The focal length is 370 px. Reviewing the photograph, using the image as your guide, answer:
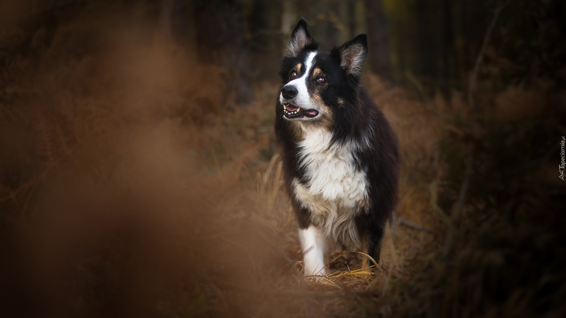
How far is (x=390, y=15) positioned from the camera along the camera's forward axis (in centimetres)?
2941

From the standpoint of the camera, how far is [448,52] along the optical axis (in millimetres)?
15664

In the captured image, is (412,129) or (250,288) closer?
(250,288)

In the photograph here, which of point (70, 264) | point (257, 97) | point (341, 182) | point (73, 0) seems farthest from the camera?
point (257, 97)

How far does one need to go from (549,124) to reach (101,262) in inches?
122

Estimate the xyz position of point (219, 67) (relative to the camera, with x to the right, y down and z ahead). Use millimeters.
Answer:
(-1078, -1564, 6328)

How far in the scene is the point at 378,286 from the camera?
8.10 ft

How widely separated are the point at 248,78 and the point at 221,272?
16.6 ft

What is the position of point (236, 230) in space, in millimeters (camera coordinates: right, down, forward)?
(-411, 631, 3248)

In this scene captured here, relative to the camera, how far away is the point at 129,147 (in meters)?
3.93

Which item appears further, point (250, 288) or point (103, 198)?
point (103, 198)

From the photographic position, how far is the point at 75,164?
12.3 ft

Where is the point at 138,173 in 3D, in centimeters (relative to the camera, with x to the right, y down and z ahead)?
(-132, 13, 337)

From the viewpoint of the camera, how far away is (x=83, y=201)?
319cm

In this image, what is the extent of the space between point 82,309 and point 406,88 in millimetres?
12654

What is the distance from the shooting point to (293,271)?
336cm

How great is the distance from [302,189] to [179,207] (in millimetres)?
1163

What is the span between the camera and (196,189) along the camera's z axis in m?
3.28

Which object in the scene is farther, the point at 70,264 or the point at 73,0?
the point at 73,0

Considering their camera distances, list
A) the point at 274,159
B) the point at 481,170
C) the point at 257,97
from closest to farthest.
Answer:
the point at 481,170 < the point at 274,159 < the point at 257,97

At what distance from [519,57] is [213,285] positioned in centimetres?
276

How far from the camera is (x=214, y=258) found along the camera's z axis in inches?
117

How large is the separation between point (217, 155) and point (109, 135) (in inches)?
61.5
